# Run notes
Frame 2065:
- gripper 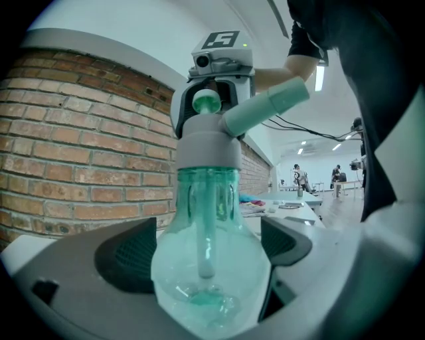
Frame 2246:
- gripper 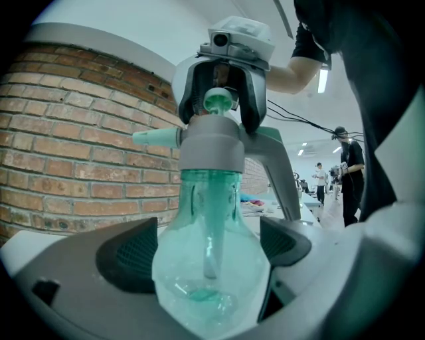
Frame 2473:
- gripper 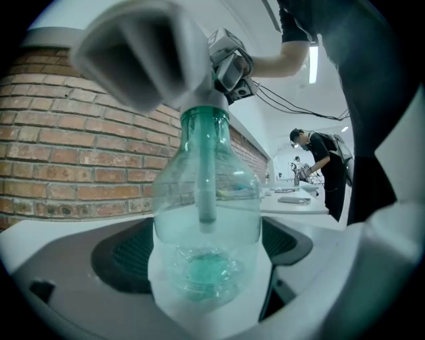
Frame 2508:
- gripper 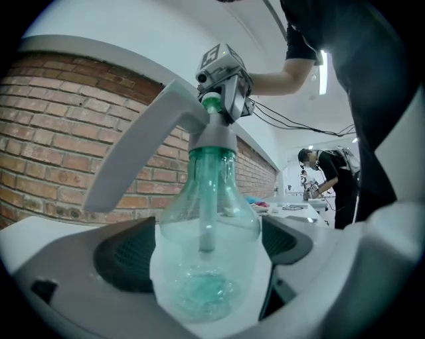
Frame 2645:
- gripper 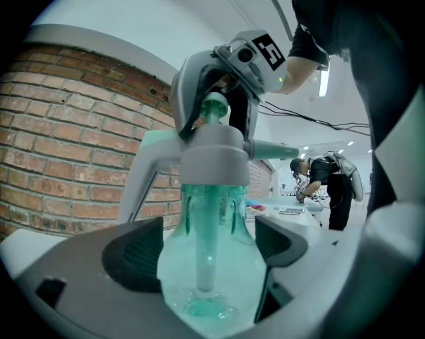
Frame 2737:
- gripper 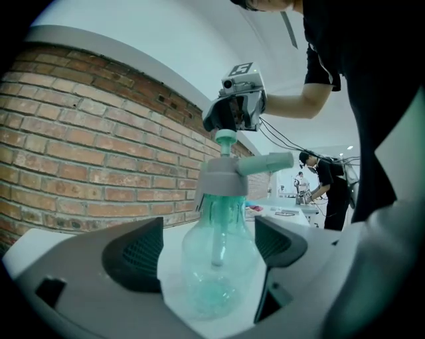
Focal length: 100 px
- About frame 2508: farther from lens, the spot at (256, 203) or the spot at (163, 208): spot at (256, 203)
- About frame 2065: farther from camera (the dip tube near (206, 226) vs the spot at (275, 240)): dip tube near (206, 226)
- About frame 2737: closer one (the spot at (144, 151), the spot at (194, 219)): spot at (144, 151)
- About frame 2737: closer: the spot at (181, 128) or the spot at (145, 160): spot at (145, 160)
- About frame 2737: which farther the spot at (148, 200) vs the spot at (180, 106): spot at (180, 106)
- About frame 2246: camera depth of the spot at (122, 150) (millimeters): 279
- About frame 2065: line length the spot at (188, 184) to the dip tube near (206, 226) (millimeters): 41
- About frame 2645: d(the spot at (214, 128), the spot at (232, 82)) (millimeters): 90
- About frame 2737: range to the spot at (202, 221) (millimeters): 119
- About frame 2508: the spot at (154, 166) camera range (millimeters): 391
